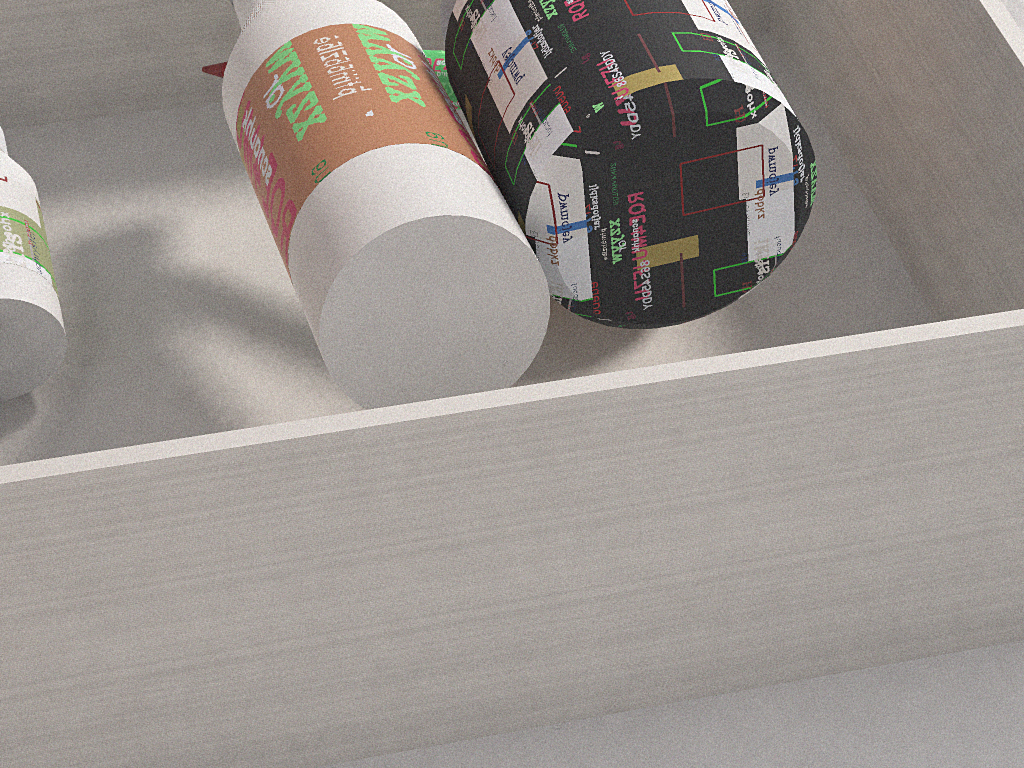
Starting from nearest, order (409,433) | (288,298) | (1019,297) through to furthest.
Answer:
(409,433) → (1019,297) → (288,298)

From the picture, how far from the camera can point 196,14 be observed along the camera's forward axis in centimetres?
99.7

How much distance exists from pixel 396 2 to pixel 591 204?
0.855 ft

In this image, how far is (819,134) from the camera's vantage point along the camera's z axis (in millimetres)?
1021

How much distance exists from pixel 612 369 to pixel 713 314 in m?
0.042

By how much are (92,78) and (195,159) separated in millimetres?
44

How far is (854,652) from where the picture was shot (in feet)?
2.742

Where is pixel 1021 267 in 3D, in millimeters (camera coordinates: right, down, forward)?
(147, -34, 876)

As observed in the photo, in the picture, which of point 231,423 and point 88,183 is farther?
point 88,183

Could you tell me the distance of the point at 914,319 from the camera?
0.950 metres

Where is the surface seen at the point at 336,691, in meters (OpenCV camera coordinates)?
(-0.046, 0.080, 0.790)

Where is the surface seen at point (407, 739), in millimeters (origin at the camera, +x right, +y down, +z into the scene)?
(-28, 95, 810)

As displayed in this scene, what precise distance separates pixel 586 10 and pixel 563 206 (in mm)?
57

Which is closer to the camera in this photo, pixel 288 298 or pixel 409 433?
pixel 409 433

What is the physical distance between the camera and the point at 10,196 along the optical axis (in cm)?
91.0

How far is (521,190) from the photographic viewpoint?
78.3cm

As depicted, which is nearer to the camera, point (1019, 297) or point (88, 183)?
point (1019, 297)

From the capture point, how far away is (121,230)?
97.0 centimetres

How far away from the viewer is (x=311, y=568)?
75.8 centimetres

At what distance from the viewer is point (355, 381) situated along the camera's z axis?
2.520 feet

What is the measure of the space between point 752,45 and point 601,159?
6.6 centimetres

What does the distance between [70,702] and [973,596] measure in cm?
24.9

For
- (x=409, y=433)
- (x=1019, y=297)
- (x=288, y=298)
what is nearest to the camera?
(x=409, y=433)
